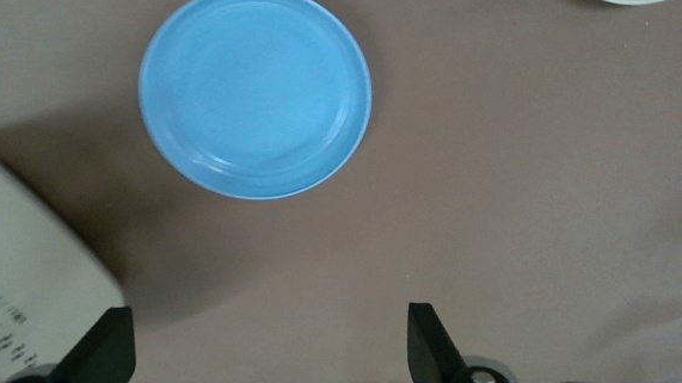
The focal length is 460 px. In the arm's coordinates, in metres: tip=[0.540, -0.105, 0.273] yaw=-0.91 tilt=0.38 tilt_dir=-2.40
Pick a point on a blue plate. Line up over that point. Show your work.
Blue plate: at (256, 87)
Where the gripper would land: (280, 72)
Offset right in the image ≈ -0.022 m
Offset up in the image ≈ -0.014 m
Image right, in the arm's axes = (cos(yaw), sin(yaw)) = (cos(-0.91), sin(-0.91)) = (0.614, -0.790)
Image up, in the arm's axes = (-sin(yaw), cos(yaw)) = (0.790, 0.614)
Move = offset right · image right + offset up · image up = -0.022 · (0.614, -0.790) + (-0.014) · (0.790, 0.614) = (-0.025, 0.009) m
Goal = tip + move = (0.540, -0.105) + (-0.025, 0.009) = (0.515, -0.096) m
Length of the move = √((-0.025)² + 0.009²) = 0.027 m
Already lined up (within 0.02 m)? 0.027 ≥ 0.02, so no
